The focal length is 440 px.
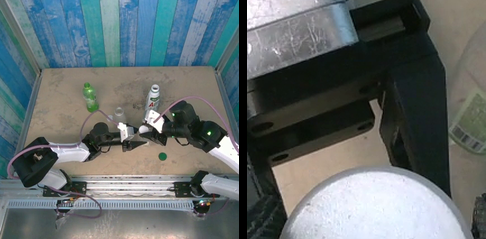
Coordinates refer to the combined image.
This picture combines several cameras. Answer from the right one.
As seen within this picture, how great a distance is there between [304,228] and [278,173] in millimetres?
291

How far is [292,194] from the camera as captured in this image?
0.36 m

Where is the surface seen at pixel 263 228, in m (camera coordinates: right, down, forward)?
(-0.019, 0.019, 0.082)

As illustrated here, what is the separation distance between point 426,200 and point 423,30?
0.09 m

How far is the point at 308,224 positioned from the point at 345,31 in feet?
0.13

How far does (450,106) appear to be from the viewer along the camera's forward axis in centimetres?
33.9

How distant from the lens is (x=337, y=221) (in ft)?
0.28

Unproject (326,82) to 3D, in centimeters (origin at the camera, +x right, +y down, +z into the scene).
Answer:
(-1.4, -1.3, 15.0)

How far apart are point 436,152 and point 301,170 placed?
233mm

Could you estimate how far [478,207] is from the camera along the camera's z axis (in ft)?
0.31

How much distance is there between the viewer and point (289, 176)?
36.9 cm

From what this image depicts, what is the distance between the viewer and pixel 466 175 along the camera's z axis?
37.9cm

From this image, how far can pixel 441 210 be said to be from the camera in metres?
0.09

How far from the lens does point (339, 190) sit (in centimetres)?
8.8

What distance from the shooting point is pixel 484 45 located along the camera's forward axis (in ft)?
0.85

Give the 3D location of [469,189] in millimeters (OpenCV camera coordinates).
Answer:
(86, 57, 375)
